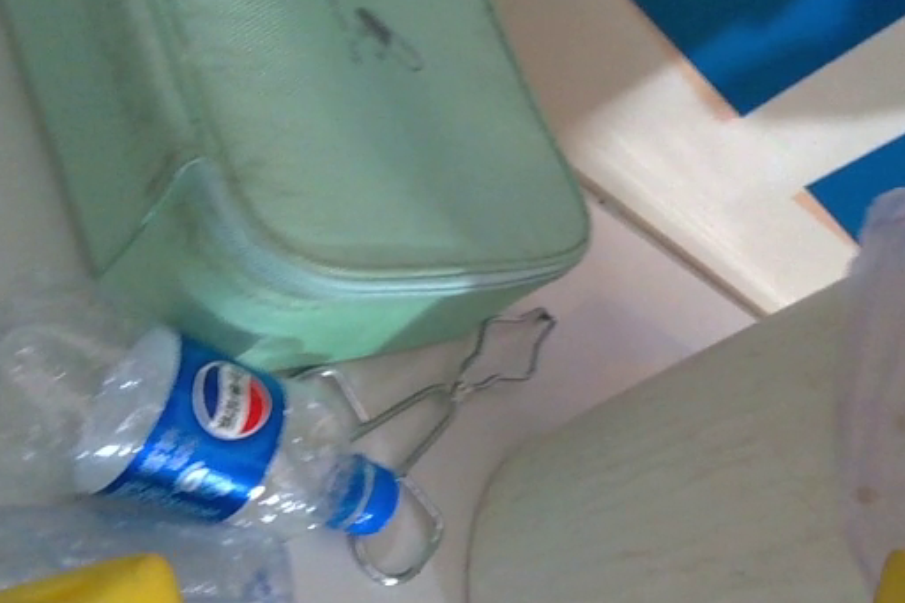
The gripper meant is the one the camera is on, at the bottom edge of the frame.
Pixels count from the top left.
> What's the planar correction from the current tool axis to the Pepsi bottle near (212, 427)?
10 cm left and 5 cm down
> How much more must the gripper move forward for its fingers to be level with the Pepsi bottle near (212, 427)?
11 cm
